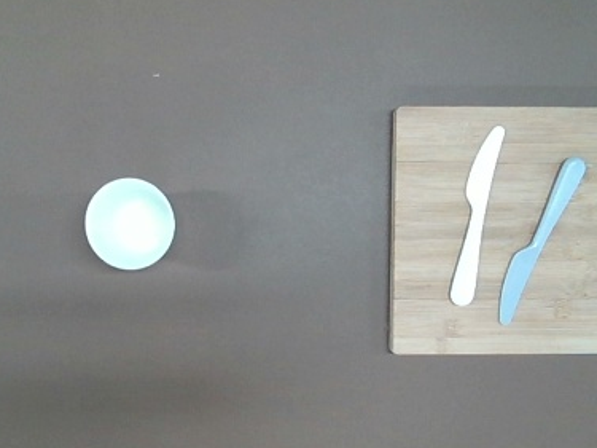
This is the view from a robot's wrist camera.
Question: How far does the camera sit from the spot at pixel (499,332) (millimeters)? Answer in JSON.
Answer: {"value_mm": 605}

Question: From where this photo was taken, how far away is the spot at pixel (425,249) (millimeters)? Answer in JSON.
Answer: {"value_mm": 600}

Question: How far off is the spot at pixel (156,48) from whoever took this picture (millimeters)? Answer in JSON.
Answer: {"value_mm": 597}

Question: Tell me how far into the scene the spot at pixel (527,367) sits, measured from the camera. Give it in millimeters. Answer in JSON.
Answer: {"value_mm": 615}

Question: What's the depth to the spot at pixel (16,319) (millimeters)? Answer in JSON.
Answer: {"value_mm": 585}

